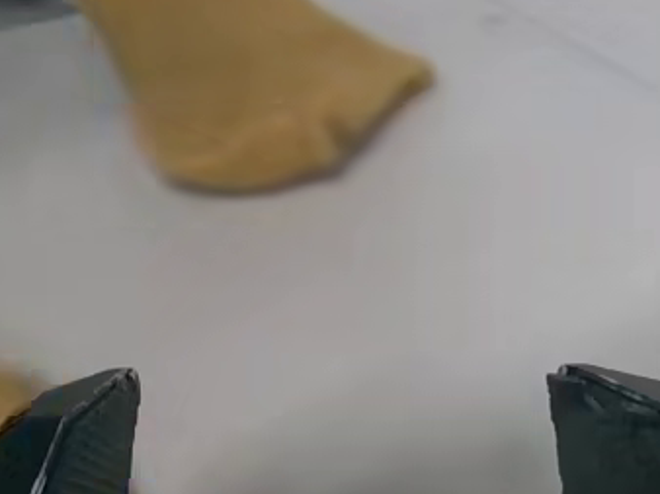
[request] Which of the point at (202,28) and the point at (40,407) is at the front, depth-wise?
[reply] The point at (40,407).
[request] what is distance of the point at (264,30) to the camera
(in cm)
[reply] ~27 cm.
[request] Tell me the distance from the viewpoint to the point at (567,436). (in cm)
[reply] ~10 cm.
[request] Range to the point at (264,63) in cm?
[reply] ~26 cm.
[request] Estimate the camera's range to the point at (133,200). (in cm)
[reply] ~21 cm.
